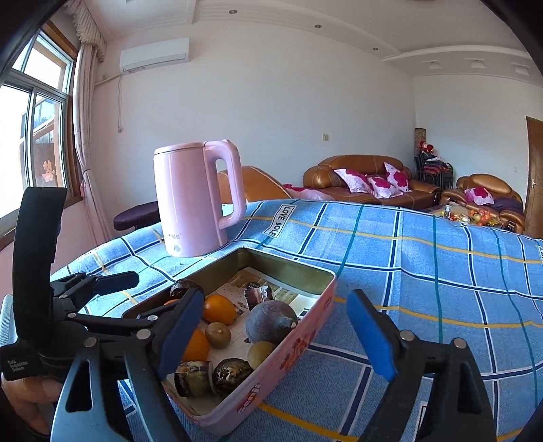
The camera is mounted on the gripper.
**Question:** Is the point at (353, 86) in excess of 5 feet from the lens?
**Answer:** Yep.

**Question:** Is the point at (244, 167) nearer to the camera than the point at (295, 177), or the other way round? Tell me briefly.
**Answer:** The point at (244, 167) is nearer the lens.

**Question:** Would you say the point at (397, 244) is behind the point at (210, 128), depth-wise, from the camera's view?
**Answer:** Nope.

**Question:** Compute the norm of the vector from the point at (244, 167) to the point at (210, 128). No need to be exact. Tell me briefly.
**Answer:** Approximately 3 feet.

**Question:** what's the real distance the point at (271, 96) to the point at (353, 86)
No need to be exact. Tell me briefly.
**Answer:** About 5 feet, straight-line.

